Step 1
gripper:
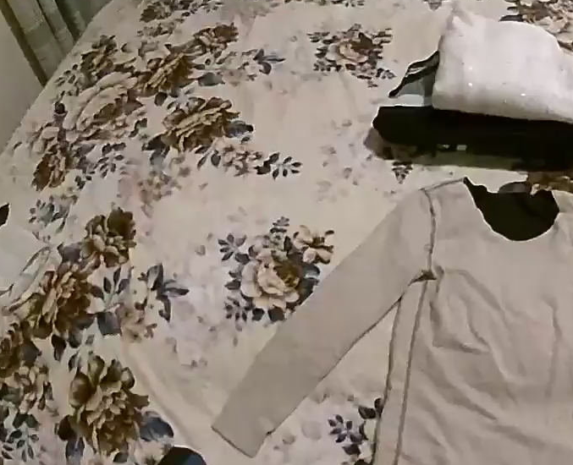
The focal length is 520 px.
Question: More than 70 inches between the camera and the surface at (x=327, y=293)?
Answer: no

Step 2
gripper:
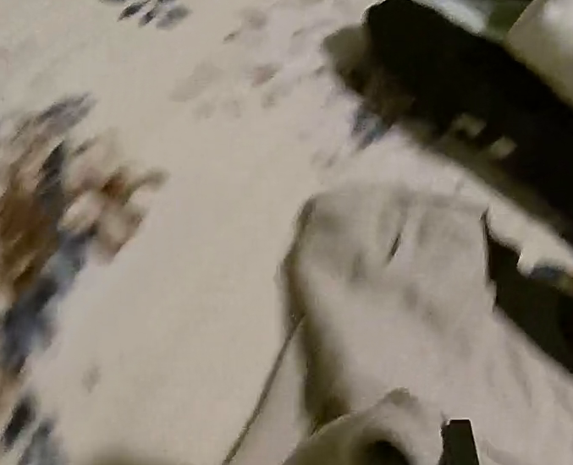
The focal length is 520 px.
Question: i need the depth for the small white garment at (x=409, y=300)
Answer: 11.4 inches

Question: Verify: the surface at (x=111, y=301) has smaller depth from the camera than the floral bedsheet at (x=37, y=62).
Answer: yes

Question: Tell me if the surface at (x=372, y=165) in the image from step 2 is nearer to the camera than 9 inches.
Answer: no

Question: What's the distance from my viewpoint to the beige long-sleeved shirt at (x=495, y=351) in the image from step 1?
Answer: 27.0 inches

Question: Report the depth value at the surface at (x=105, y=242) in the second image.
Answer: 11.9 inches

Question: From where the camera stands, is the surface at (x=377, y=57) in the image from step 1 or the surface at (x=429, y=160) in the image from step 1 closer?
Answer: the surface at (x=429, y=160) in the image from step 1

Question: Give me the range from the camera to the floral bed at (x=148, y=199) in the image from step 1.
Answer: 41.4 inches

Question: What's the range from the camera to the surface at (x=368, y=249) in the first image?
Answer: 33.0 inches

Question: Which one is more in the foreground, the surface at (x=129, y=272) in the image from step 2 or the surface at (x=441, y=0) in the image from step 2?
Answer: the surface at (x=129, y=272) in the image from step 2

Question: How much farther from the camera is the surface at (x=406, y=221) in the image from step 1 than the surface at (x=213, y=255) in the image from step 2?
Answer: 21.1 inches

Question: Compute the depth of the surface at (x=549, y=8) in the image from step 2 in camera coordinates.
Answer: 12.9 inches

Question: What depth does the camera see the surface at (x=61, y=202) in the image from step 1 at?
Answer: 44.1 inches

